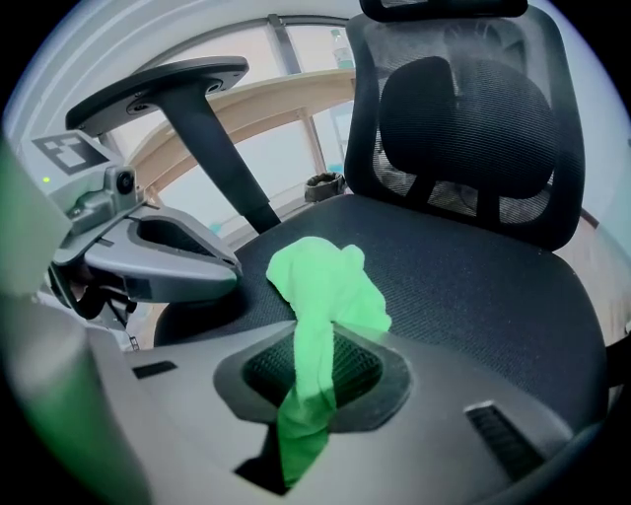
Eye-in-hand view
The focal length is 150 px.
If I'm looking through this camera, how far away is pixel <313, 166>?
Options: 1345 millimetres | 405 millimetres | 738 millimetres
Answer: 1345 millimetres
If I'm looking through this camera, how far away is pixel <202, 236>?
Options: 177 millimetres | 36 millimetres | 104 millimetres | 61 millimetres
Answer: 104 millimetres
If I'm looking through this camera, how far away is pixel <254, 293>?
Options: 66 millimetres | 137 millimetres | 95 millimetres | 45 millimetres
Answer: 137 millimetres
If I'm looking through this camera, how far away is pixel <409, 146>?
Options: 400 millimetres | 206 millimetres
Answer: 206 millimetres
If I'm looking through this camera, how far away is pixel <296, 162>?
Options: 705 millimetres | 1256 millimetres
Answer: 1256 millimetres
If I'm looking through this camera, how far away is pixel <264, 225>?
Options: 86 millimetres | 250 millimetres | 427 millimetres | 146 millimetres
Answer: 250 millimetres
